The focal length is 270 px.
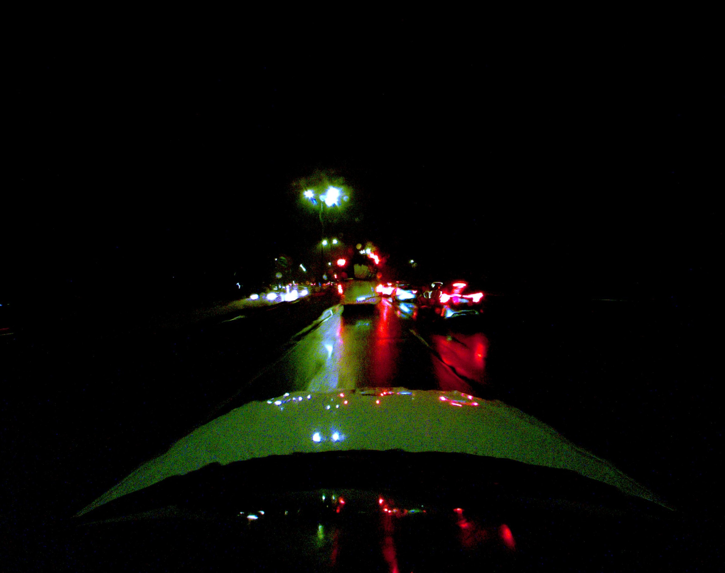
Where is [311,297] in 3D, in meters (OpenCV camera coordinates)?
(-4.10, 0.90, 19.94)

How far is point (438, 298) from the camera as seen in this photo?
967 centimetres

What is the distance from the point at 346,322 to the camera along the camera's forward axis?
15122 millimetres

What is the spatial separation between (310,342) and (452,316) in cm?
516

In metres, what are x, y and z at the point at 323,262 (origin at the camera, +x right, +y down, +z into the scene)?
(-4.36, -2.23, 26.68)

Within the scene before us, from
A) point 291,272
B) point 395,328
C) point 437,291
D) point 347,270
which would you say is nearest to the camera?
point 395,328

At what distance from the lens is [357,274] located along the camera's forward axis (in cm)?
1516

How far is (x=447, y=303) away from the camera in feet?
31.6

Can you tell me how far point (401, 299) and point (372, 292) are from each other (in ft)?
22.1

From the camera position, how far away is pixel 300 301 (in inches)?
569

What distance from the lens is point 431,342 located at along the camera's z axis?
272 inches

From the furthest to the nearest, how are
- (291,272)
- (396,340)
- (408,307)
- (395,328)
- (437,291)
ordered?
(408,307), (291,272), (437,291), (395,328), (396,340)

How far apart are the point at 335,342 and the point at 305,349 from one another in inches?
34.9

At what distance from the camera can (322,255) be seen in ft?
87.6

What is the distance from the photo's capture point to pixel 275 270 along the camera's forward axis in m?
12.7

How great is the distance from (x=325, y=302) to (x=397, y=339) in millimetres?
13559

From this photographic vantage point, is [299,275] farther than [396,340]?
Yes

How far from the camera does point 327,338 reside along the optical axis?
25.7 ft

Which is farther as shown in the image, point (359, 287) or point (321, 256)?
point (321, 256)

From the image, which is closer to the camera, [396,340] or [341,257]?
[396,340]

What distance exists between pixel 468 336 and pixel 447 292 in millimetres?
2400

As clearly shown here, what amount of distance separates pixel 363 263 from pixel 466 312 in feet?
23.3

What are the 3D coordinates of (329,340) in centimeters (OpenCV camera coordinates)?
(-104, 152, 744)
